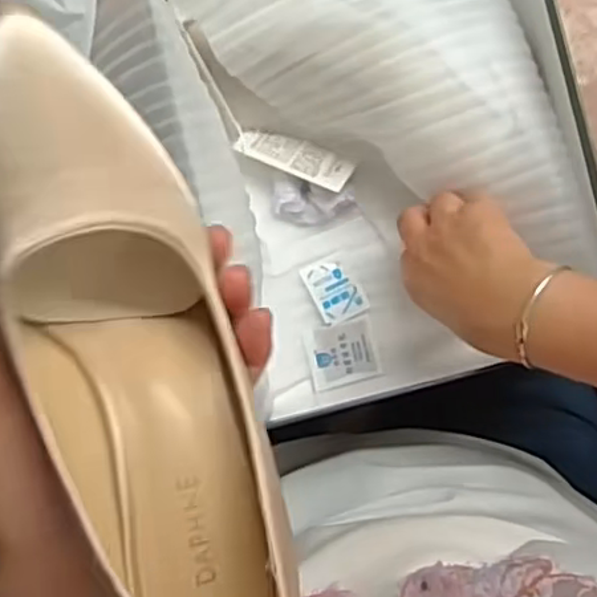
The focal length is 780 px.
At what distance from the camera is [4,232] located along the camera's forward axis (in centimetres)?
25.9

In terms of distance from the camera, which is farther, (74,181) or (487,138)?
(487,138)

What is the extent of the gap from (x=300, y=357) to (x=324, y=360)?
17mm

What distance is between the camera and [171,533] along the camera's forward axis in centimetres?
28.3

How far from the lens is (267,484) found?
273 mm

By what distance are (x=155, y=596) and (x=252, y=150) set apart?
32.7 centimetres

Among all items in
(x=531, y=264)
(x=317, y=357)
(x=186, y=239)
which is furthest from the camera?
(x=317, y=357)

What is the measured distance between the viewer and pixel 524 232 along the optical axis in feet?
1.584

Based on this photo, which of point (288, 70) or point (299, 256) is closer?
point (288, 70)

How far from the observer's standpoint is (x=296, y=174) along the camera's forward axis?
0.532 m

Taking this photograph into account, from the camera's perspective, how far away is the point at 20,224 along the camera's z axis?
0.257m

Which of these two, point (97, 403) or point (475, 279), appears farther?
point (475, 279)

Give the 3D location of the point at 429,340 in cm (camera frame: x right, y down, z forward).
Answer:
(9.3, 2.9, 54.2)

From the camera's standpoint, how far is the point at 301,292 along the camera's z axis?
0.550m

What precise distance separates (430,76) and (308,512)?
27.1cm

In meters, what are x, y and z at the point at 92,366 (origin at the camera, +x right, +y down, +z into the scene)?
(-0.074, 0.025, 0.297)

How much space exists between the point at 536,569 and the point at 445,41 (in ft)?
1.033

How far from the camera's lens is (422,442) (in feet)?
1.782

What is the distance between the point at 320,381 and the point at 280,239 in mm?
103

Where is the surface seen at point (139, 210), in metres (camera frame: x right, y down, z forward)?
(-0.053, -0.030, 0.273)

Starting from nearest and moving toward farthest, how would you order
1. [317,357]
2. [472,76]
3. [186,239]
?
1. [186,239]
2. [472,76]
3. [317,357]

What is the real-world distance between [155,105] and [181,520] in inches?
9.95

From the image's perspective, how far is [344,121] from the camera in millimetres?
518
